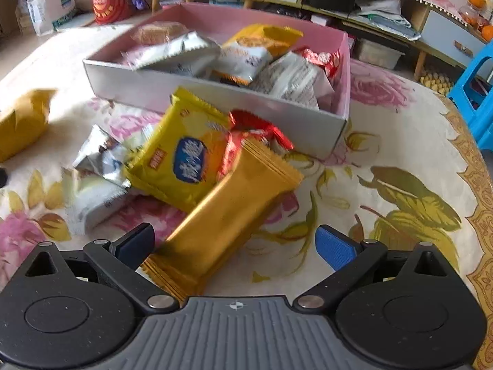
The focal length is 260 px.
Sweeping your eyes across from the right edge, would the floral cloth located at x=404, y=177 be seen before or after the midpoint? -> before
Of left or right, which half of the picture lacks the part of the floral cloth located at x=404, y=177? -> left
